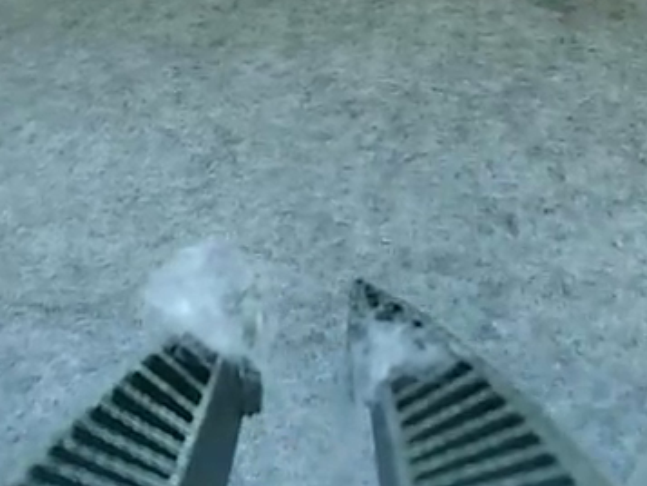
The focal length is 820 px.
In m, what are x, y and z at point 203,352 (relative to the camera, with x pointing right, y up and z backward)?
(-0.017, -0.016, -0.120)

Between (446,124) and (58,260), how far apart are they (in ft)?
0.464

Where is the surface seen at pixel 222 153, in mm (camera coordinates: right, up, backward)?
(-37, 32, -292)

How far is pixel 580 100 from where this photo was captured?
0.961 feet

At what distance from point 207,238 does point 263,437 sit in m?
0.074

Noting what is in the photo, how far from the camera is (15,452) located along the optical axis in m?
0.223

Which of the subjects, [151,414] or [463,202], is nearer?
[151,414]

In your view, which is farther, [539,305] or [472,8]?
[472,8]

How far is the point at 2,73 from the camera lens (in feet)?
1.107

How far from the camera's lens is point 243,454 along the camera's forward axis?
0.713ft

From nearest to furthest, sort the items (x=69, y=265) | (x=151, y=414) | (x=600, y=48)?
(x=151, y=414), (x=69, y=265), (x=600, y=48)

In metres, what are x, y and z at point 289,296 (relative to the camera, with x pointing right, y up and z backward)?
(-0.010, -0.016, -0.249)

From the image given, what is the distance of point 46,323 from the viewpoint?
0.820 ft

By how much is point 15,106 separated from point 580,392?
235 millimetres

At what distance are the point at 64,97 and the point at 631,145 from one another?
0.214 meters

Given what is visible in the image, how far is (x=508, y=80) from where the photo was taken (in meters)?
0.304

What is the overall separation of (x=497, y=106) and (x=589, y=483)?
22.1 centimetres

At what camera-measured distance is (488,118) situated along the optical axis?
0.292 metres

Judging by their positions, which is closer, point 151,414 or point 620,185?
point 151,414

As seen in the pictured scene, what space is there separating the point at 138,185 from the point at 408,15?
0.445 feet

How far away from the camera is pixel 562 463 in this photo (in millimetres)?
93

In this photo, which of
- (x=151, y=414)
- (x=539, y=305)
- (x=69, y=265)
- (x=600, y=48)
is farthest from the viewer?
(x=600, y=48)

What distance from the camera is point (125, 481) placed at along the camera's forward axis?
9.5 centimetres
